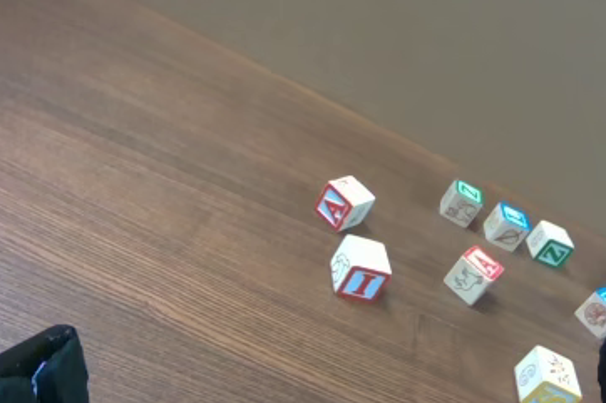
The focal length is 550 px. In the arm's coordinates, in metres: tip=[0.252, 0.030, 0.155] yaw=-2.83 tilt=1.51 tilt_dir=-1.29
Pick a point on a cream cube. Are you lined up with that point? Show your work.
Cream cube: at (546, 380)
Where the gripper would land if lowered vertically: below the image
Error right in the image ≈ 0.205 m
Error up in the image ≈ 0.162 m
Image right, in the arm's axes = (cos(yaw), sin(yaw)) = (cos(-2.83), sin(-2.83)) = (-0.952, -0.307)
Image up, in the arm's axes = (-sin(yaw), cos(yaw)) = (0.307, -0.952)
Move = error right × image right + error up × image up = 0.205 × (-0.952, -0.307) + 0.162 × (0.307, -0.952) = (-0.145, -0.217) m
New position = tip + move = (0.252, 0.030) + (-0.145, -0.217) = (0.107, -0.187) m
Distance to move = √((-0.145)² + (-0.217)²) = 0.261 m
Lined up (within 0.02 m)? 0.261 ≥ 0.02, so no
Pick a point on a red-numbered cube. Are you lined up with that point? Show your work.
Red-numbered cube: at (345, 201)
Where the gripper would land if lowered vertically: below the image
Error right in the image ≈ 0.064 m
Error up in the image ≈ 0.277 m
Image right, in the arm's axes = (cos(yaw), sin(yaw)) = (cos(-2.83), sin(-2.83)) = (-0.952, -0.307)
Image up, in the arm's axes = (-sin(yaw), cos(yaw)) = (0.307, -0.952)
Move = error right × image right + error up × image up = 0.064 × (-0.952, -0.307) + 0.277 × (0.307, -0.952) = (0.024, -0.283) m
New position = tip + move = (0.252, 0.030) + (0.024, -0.283) = (0.276, -0.253) m
Distance to move = √(0.024² + (-0.283)²) = 0.284 m
Lined up (within 0.02 m)? 0.284 ≥ 0.02, so no
